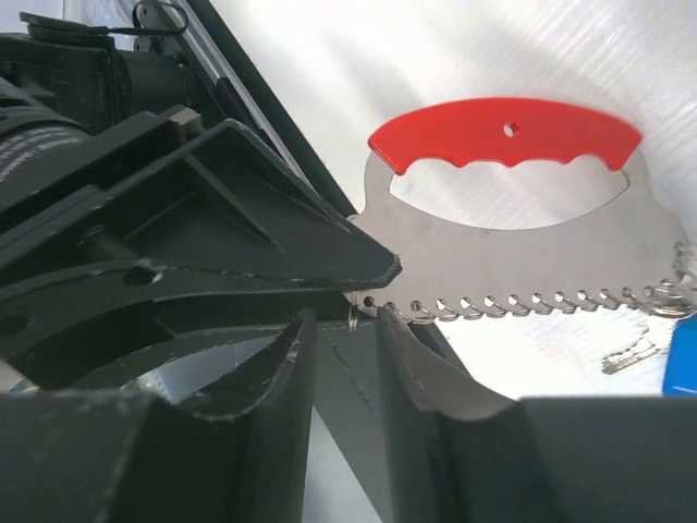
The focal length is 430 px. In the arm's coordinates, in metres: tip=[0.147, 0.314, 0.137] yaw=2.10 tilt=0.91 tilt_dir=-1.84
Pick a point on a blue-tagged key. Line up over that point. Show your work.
Blue-tagged key: at (681, 367)
Going straight down, the gripper lands at: (366, 308)
Gap right in the picture ≈ 0.091 m
Gap up in the picture ≈ -0.037 m
Picture right, in the arm's axes = (cos(yaw), sin(yaw)) = (cos(2.10), sin(2.10)) = (-0.505, 0.863)
Picture up, in the arm's axes = (-sin(yaw), cos(yaw)) = (-0.863, -0.505)
Move = gap right * picture right + gap up * picture up = 0.091 * (-0.505, 0.863) + (-0.037) * (-0.863, -0.505) = (-0.014, 0.097) m
New position = tip + move = (0.147, 0.314) + (-0.014, 0.097) = (0.133, 0.411) m
Length of the move = sqrt((-0.014)^2 + 0.097^2) = 0.098 m
Already lined up (within 0.02 m)? 0.098 >= 0.02, so no
